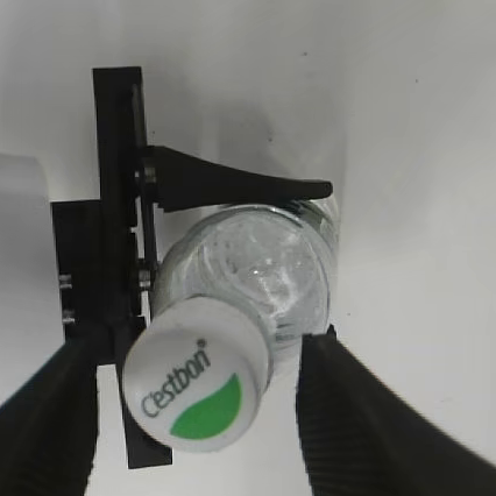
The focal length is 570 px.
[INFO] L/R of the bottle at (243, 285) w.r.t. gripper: right
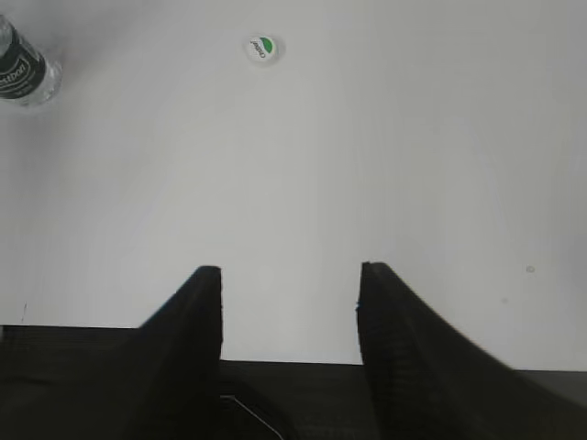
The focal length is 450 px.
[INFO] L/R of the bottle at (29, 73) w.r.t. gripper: left
